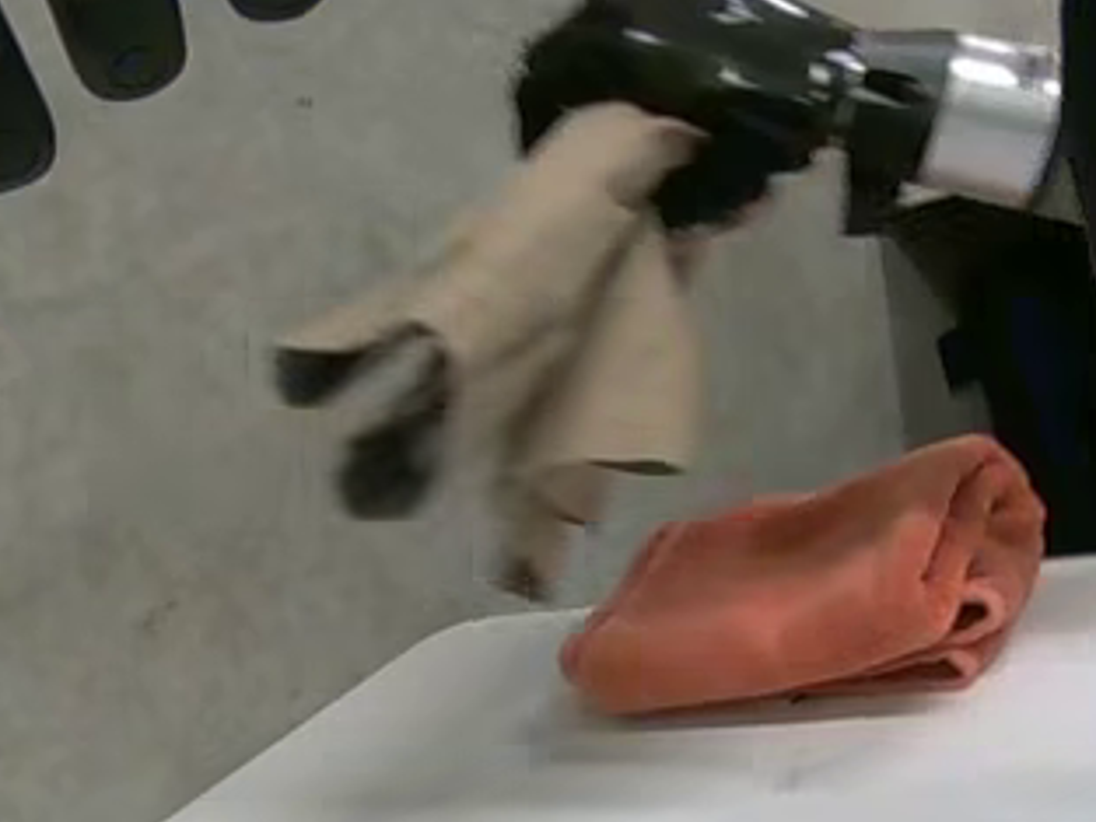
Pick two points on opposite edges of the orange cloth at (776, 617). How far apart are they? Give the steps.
Real size: about 24.0 cm
Opposite edges: (573, 679), (1042, 537)
Size in pixels = sqrt((1042 - 573)^2 + (679 - 537)^2) = 490 px
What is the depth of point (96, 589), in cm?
78.5
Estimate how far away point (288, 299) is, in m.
0.928
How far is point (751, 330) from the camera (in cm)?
143.0
